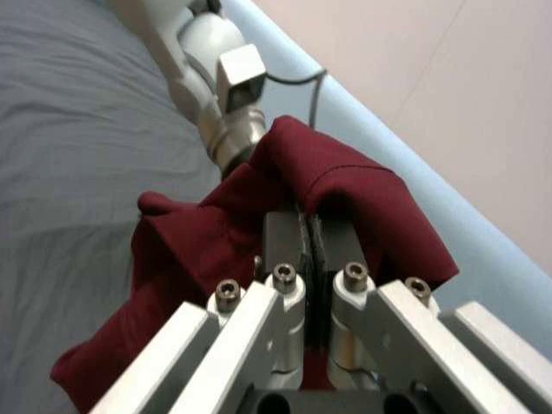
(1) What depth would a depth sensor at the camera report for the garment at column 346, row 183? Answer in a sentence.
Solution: I'd estimate 11.8 cm.
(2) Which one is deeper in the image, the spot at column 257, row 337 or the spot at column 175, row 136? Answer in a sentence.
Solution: The more distant is the spot at column 175, row 136.
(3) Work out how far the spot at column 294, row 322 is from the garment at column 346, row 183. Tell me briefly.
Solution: Estimated: 5.0 cm.
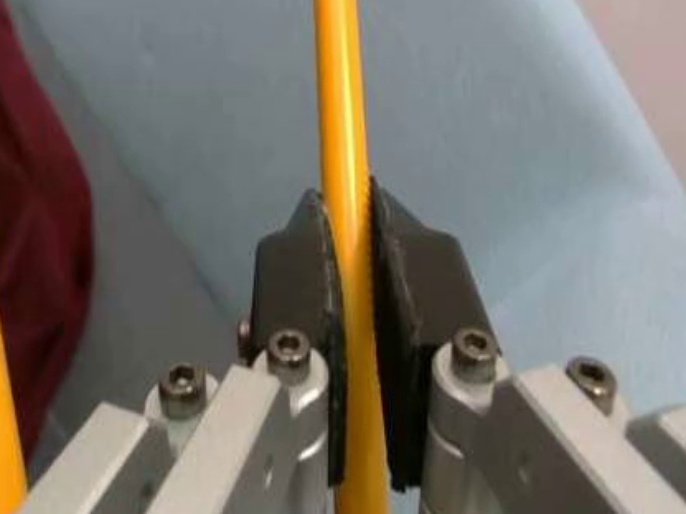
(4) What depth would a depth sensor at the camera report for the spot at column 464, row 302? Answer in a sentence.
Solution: I'd estimate 10.0 cm.
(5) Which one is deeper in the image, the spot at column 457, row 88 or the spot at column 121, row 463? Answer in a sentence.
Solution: The more distant is the spot at column 457, row 88.
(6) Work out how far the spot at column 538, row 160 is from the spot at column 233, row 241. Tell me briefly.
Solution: Estimated: 27.7 cm.
